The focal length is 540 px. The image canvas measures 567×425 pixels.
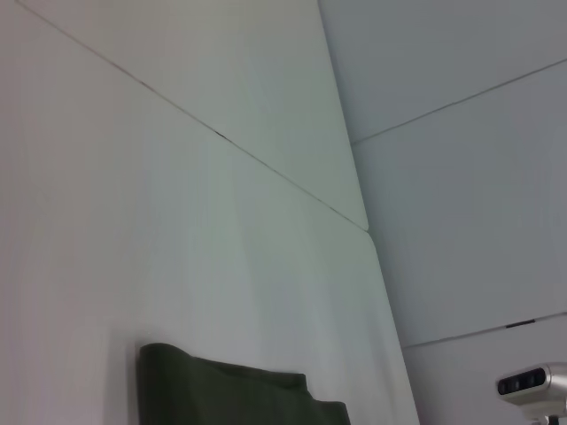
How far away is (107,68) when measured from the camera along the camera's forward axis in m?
0.40

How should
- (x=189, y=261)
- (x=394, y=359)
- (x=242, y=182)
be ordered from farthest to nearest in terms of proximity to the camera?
(x=394, y=359)
(x=242, y=182)
(x=189, y=261)

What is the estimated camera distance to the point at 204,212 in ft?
1.50

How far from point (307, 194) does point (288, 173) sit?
2.14 inches

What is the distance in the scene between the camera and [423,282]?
89.0 centimetres

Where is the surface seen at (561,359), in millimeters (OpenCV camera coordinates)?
(406, 207, 780)

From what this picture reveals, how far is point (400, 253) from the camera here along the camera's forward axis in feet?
3.01

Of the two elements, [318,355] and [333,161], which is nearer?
[318,355]

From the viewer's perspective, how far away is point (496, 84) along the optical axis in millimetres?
893

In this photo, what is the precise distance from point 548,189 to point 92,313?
29.01 inches

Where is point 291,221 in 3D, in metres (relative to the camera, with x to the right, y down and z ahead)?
(0.015, 0.007, 0.621)

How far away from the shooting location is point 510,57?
890mm

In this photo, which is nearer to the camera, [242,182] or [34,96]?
[34,96]

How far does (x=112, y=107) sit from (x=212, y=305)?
0.546 ft

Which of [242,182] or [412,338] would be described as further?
[412,338]

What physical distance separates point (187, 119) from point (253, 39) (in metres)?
0.27

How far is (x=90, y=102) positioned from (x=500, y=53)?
747mm

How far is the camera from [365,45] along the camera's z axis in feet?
3.35

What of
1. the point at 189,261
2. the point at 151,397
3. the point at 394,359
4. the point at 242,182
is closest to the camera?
the point at 151,397

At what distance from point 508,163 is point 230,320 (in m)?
0.61

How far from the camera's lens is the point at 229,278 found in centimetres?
46.2

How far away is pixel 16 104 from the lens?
1.028ft

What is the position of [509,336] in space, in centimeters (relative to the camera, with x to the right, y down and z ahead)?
(34.7, 18.0, 81.6)
